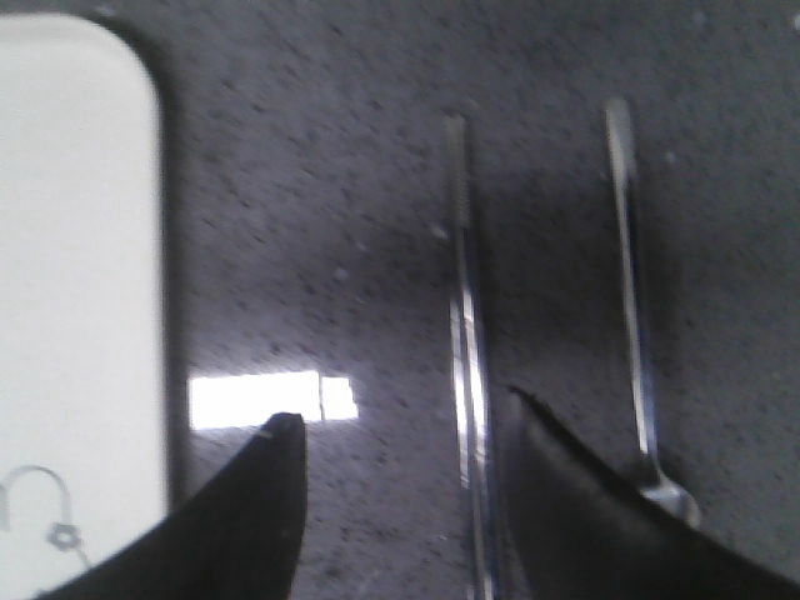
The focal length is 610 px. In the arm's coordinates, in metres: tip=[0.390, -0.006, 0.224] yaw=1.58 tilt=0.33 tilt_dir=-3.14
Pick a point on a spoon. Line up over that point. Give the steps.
Spoon: at (656, 486)
Going straight down, the gripper lands at: (407, 366)
Error right in the image ~ 0.092 m
Error up in the image ~ -0.048 m
Image right, in the arm's axes = (cos(yaw), sin(yaw)) = (cos(1.58), sin(1.58)) = (-0.009, 1.000)
Image up, in the arm's axes = (-sin(yaw), cos(yaw)) = (-1.000, -0.009)
Move = error right * image right + error up * image up = 0.092 * (-0.009, 1.000) + (-0.048) * (-1.000, -0.009) = (0.047, 0.092) m
Goal = tip + move = (0.390, -0.006) + (0.047, 0.092) = (0.437, 0.086) m
Distance to move = sqrt(0.047**2 + 0.092**2) = 0.103 m
Already lined up (within 0.02 m)? 0.103 >= 0.02, so no
